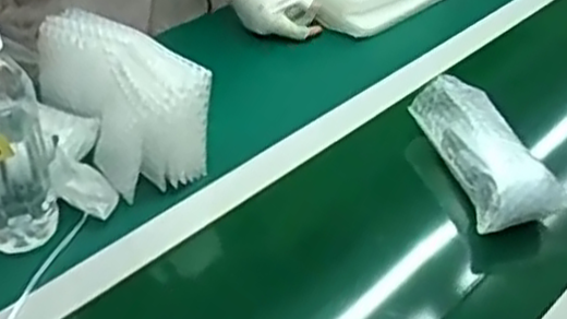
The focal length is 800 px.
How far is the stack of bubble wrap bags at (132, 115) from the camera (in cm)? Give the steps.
Edges: (64, 11), (201, 177)
True size ~ 22.8 cm
Size in the image = sqrt((201 - 64)**2 + (177 - 11)**2) = 215 px
Depth = focal length * true size / size in the image = 800 * 22.8 / 215 = 84.8 cm
